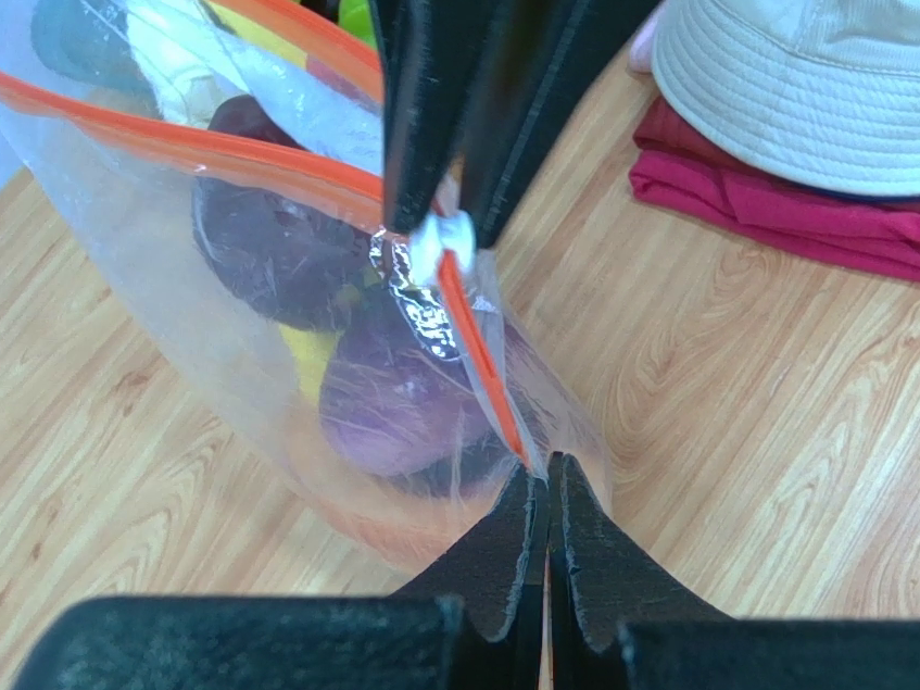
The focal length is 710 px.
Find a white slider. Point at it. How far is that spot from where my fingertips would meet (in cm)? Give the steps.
Where the fingertips would meet: pixel (550, 477), depth ~ 14.9 cm
White slider: pixel (444, 235), depth ~ 13.2 cm
Forward = object depth - fingertip depth = 13.2 - 14.9 = -1.7 cm
Right of the fingertips ~ -2.0 cm
Down from the fingertips ~ -4.7 cm
Distance = sqrt(forward**2 + right**2 + down**2) = sqrt((-1.7)**2 + (-2.0)**2 + (-4.7)**2) = 5.4 cm
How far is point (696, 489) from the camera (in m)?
0.342
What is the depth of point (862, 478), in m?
0.326
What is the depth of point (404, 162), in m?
0.121
